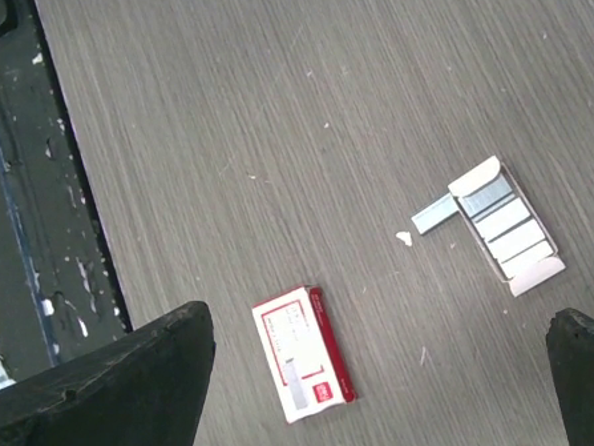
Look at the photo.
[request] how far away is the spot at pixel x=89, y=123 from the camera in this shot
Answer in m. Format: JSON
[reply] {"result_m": 0.426}
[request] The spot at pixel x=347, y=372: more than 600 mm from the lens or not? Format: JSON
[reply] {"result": false}
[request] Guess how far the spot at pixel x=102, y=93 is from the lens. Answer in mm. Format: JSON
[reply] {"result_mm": 424}
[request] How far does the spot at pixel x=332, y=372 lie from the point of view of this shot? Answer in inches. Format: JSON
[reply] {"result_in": 12.2}
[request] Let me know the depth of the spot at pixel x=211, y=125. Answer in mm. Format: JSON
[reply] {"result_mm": 381}
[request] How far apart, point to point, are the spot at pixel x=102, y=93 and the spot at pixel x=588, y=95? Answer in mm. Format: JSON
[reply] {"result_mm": 315}
